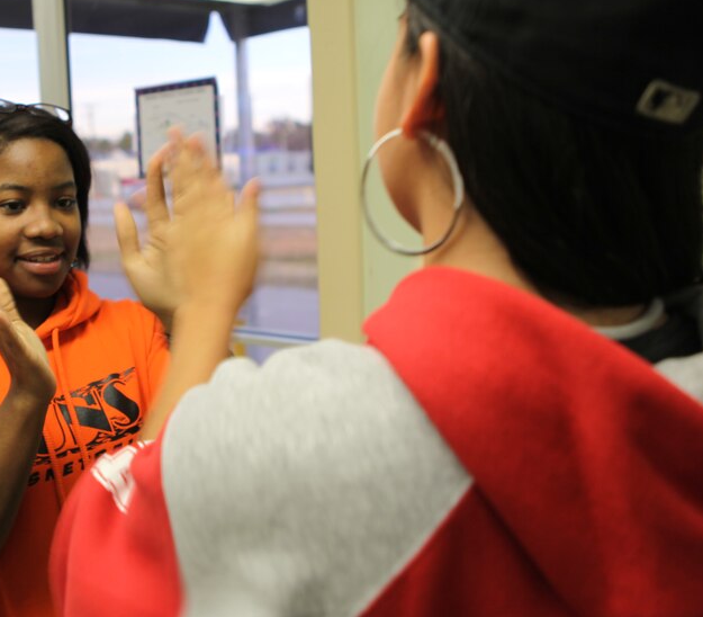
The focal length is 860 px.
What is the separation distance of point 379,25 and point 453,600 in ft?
4.06

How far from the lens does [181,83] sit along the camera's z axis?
84.3 inches

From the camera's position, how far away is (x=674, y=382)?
53cm

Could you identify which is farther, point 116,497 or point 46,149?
point 46,149

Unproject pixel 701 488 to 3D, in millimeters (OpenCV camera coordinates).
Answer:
(203, 104, 504)

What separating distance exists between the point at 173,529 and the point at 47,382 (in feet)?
1.86

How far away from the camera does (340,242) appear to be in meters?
1.64

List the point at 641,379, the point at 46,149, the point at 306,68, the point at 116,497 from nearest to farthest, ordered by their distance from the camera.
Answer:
1. the point at 641,379
2. the point at 116,497
3. the point at 46,149
4. the point at 306,68

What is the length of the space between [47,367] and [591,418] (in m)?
0.74

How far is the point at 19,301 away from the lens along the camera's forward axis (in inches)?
54.4

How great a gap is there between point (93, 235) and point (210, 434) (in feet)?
7.17

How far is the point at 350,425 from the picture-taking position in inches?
19.4

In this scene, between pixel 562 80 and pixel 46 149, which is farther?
pixel 46 149

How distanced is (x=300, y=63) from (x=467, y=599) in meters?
1.56

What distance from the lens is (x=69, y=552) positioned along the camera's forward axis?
0.59m

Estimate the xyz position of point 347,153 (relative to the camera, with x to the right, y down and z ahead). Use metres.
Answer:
(-0.01, -0.29, 1.60)

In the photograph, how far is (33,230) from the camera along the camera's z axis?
1.32 meters

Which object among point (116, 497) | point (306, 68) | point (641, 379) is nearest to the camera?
point (641, 379)

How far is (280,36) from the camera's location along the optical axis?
194 centimetres

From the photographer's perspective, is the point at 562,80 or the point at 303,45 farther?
the point at 303,45

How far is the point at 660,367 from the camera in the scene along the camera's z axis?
542 millimetres

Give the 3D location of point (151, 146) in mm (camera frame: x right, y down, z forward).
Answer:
(-526, -424, 2225)

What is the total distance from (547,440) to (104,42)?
2200 mm
